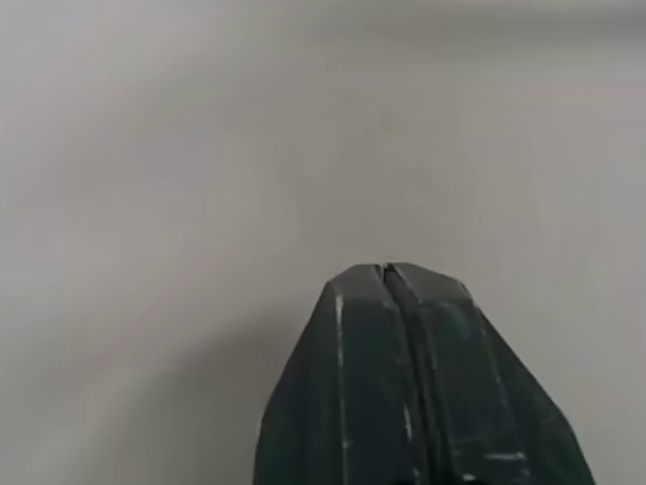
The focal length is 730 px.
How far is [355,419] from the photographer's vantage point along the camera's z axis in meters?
0.064

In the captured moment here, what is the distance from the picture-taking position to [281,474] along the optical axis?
0.065m

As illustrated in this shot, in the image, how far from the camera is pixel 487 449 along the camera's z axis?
0.063 metres

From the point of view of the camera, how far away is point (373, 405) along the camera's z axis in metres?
0.065

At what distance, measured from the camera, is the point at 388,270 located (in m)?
0.089
